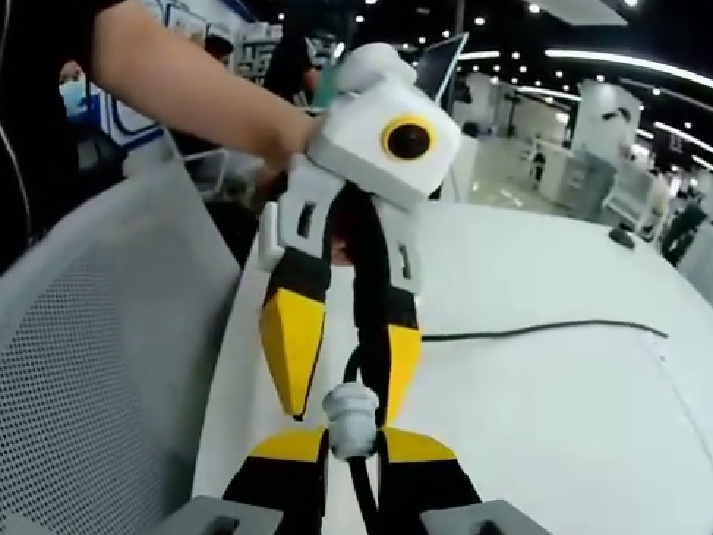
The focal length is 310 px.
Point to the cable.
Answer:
(365,494)

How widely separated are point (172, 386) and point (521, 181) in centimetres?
515.7

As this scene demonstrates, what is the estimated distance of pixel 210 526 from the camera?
4.1cm

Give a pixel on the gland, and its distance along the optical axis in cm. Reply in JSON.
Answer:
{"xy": [352, 414], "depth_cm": 10.8}

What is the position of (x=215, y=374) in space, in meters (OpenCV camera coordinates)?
(-0.124, 0.094, 0.243)

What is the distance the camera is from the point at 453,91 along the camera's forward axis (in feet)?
2.221

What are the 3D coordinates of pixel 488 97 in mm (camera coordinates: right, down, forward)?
(2431, -3101, 4690)

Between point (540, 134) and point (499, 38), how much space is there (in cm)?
187.9

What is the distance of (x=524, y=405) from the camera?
9.43 inches

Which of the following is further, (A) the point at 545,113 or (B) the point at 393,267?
(A) the point at 545,113

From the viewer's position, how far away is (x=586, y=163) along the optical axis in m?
2.566

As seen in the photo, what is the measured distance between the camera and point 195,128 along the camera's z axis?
9.53 inches

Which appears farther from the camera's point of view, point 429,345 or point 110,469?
point 429,345

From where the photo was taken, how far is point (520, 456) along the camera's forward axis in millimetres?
195

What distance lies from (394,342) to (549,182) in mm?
4614

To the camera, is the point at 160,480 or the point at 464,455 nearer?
the point at 160,480

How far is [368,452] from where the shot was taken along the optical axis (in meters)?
0.100

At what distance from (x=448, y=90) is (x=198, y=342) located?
2.507 feet

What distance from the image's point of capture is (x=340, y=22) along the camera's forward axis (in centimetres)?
123.2
